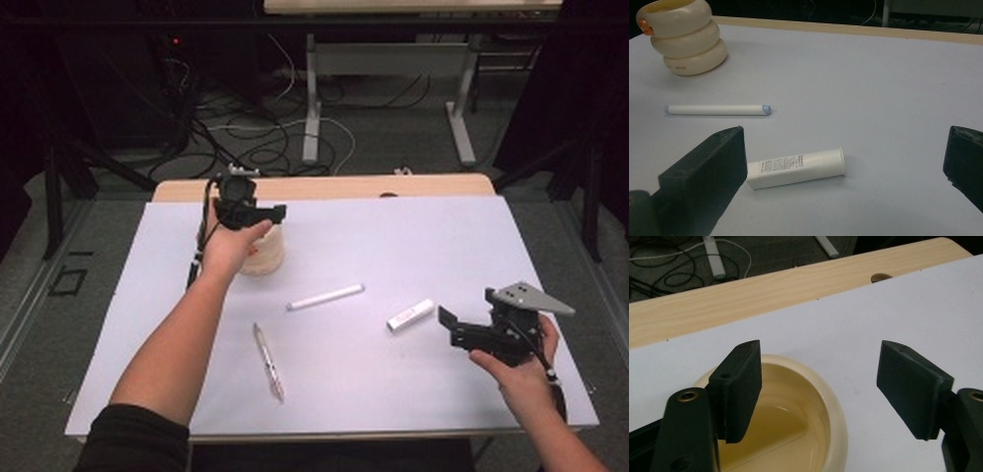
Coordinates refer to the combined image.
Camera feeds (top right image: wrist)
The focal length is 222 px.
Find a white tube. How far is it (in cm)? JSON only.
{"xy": [796, 167], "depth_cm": 19.2}
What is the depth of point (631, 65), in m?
0.409
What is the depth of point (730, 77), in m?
0.349
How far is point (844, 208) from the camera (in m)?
0.184
